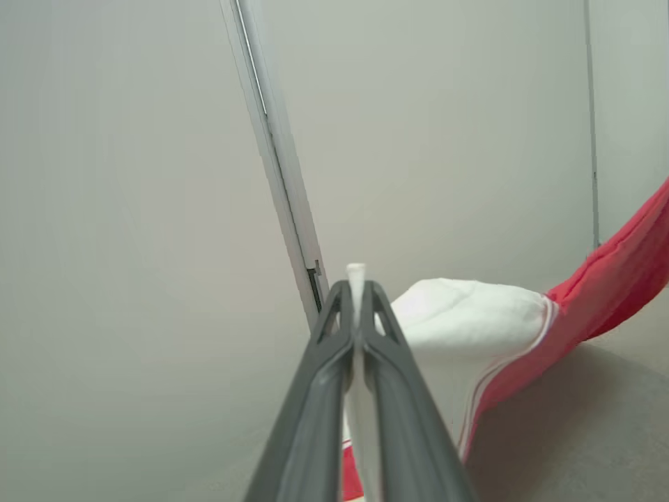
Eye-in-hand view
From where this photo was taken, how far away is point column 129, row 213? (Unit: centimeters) 58.0cm.
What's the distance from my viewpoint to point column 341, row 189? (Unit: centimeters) Approximately 72.6cm.
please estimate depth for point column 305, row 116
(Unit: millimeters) About 679mm.
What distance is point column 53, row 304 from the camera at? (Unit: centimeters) Maybe 54.3cm.
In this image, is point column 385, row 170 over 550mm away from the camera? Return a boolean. true
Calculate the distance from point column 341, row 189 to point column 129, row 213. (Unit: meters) They're about 0.386m apart.
